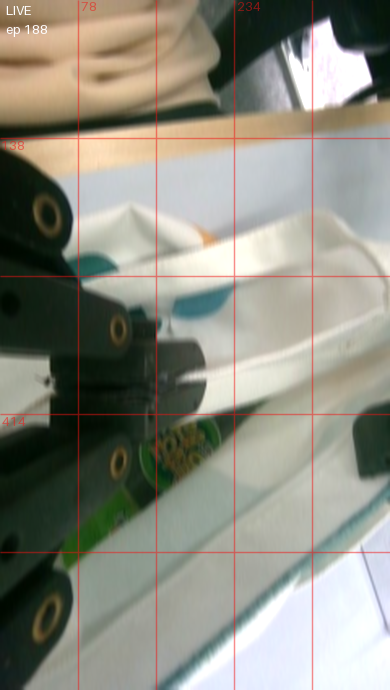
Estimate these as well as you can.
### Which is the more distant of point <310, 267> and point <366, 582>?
point <366, 582>

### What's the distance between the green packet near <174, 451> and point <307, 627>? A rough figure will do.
around 7 in

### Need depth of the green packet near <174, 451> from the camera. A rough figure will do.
around 8 in

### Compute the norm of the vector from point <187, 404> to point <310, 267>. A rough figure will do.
around 5 in

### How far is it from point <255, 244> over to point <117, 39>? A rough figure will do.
around 10 in

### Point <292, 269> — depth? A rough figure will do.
around 8 in

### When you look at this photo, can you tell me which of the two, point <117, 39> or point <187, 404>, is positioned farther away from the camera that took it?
point <117, 39>

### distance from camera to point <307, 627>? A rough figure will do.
around 10 in

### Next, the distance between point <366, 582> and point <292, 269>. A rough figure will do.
around 10 in

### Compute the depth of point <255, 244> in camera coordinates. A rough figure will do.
around 7 in

